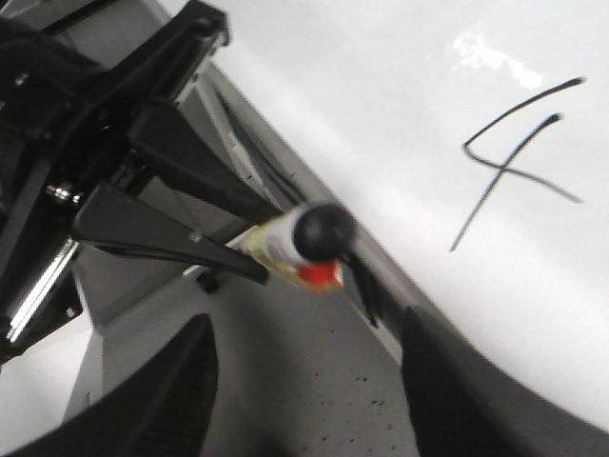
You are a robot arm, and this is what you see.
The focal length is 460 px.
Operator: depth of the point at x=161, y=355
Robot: 9.1 centimetres
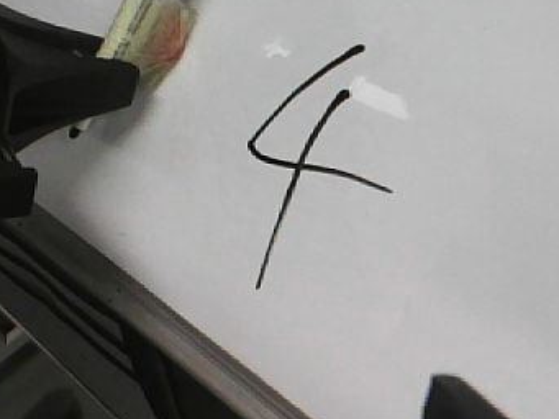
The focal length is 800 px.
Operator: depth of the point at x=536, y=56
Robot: 27.2 centimetres
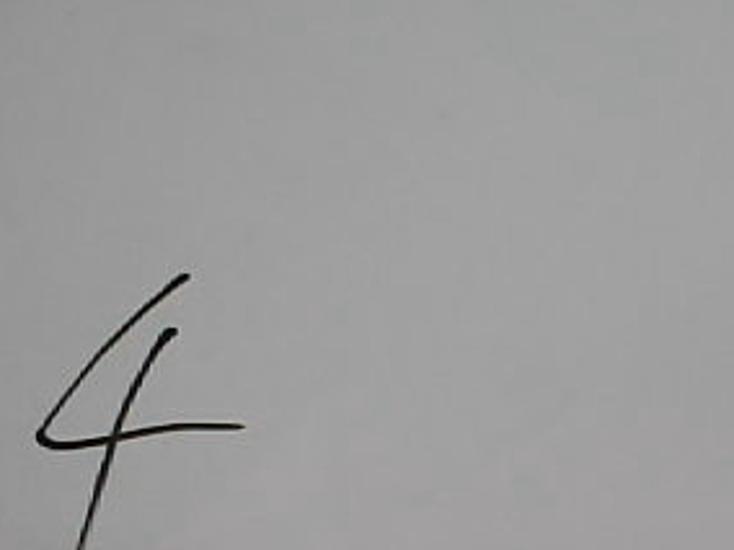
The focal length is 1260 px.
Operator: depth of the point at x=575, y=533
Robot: 31.0 centimetres
